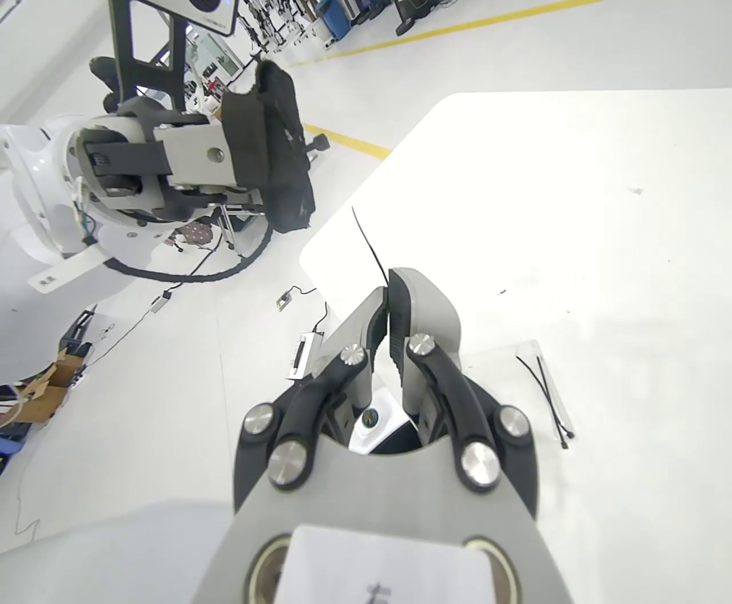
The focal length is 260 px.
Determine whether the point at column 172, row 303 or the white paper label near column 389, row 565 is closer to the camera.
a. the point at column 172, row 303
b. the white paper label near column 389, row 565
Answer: b. the white paper label near column 389, row 565
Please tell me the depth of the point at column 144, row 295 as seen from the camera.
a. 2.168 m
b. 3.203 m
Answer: b. 3.203 m
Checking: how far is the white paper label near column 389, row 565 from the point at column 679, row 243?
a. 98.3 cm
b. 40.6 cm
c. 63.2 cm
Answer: b. 40.6 cm
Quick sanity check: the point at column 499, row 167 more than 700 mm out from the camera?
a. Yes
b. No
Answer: b. No
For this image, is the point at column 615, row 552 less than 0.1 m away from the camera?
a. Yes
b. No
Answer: b. No
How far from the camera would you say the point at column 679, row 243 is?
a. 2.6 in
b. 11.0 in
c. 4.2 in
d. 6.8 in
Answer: b. 11.0 in
